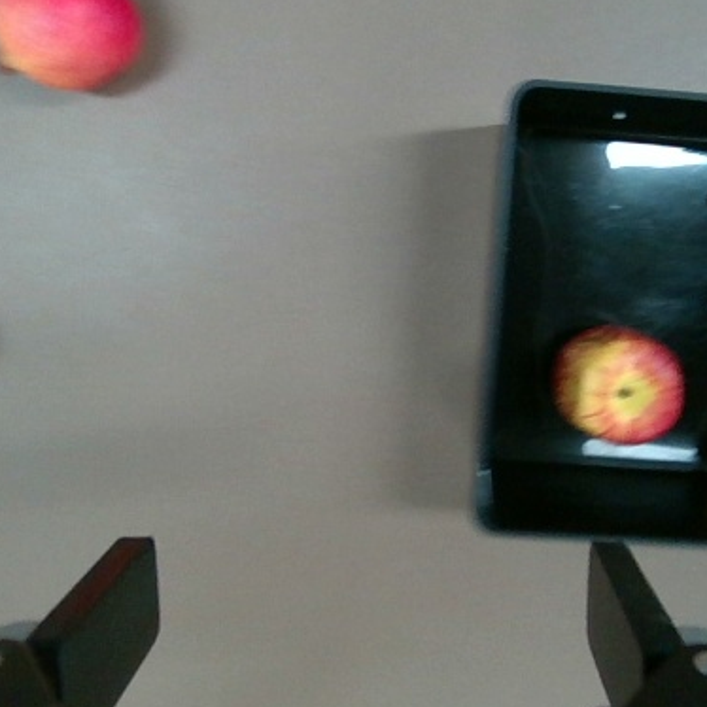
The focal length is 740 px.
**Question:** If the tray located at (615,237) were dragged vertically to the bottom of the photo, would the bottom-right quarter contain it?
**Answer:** yes

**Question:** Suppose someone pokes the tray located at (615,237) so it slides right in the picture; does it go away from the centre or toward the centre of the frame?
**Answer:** away from the centre

